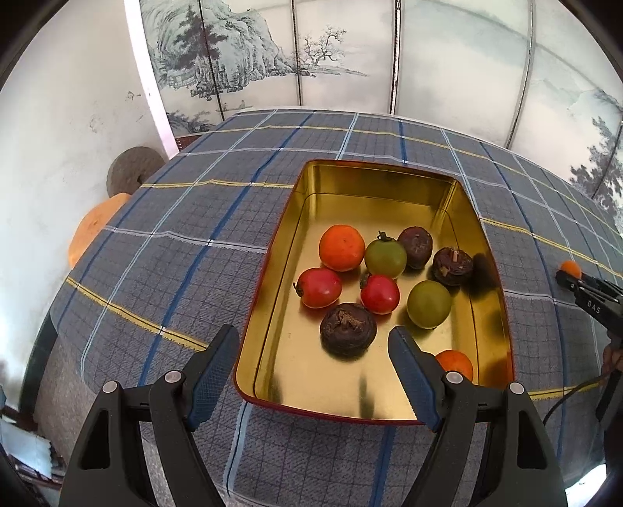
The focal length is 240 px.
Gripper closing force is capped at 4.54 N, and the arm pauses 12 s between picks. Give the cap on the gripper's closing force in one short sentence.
The gripper's closing force is capped at 4.54 N.

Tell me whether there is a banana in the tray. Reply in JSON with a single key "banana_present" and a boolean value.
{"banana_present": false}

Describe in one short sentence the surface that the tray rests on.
The tray rests on a table covered with a grey plaid cloth with blue, white and yellow lines.

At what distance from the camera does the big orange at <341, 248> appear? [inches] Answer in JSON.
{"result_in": 7.6}

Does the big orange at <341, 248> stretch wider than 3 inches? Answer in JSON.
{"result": false}

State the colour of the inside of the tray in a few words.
Shiny gold

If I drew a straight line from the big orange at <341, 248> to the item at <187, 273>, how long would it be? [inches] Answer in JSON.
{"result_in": 6.2}

